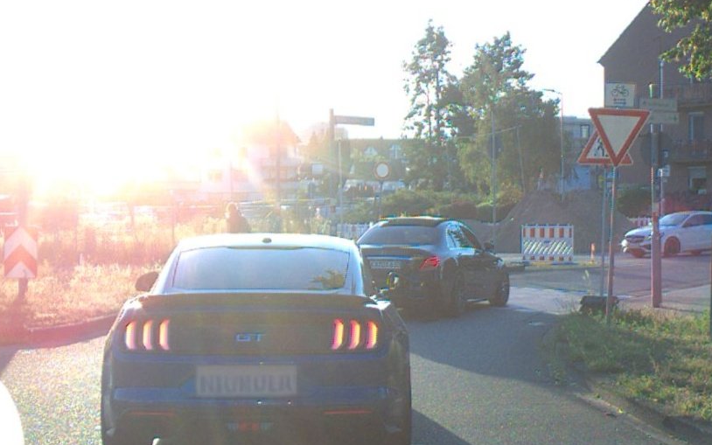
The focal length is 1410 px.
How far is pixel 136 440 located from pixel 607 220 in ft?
165

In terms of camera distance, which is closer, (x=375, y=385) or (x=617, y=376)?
(x=375, y=385)

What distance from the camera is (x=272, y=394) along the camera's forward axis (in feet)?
26.8

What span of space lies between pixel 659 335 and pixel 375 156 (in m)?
30.8

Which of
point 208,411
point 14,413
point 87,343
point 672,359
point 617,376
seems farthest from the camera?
point 87,343

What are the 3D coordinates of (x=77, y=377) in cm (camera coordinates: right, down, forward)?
(-261, 139, 1379)

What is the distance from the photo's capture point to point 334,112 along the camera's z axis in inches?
1206

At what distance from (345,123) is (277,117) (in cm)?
249

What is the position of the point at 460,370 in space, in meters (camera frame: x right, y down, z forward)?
(1.05, 1.41, 14.16)

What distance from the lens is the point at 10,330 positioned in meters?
17.9

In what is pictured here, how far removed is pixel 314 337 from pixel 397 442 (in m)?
1.08

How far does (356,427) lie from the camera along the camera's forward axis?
27.3 feet

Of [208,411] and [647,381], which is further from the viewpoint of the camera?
[647,381]

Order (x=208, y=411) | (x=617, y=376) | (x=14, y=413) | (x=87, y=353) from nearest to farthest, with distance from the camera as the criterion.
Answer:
(x=208, y=411), (x=14, y=413), (x=617, y=376), (x=87, y=353)

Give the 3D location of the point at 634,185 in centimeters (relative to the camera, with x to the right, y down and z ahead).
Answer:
(1540, -192, 7701)

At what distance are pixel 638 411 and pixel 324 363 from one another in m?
3.68

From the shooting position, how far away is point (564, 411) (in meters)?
11.1

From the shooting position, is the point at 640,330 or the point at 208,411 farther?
the point at 640,330

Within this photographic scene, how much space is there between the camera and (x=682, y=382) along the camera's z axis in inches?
472

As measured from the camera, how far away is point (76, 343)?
1760 cm

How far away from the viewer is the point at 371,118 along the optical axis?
31130mm

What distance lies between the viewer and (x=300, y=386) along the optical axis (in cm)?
817

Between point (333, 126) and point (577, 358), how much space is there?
17167mm
